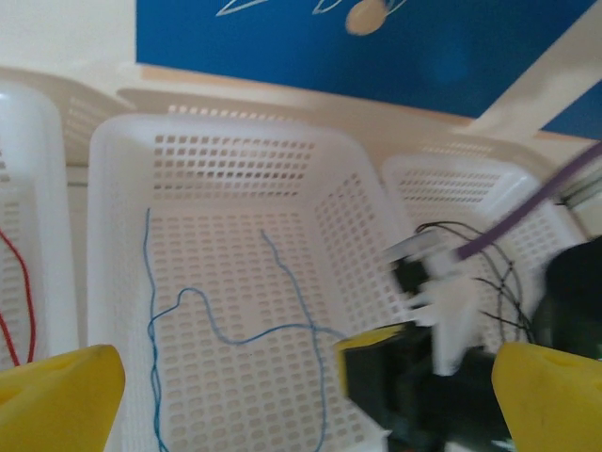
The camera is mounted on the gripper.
Say whether the white basket @ (28, 185) is less than 21 cm from the pincer tips.
Answer:
no
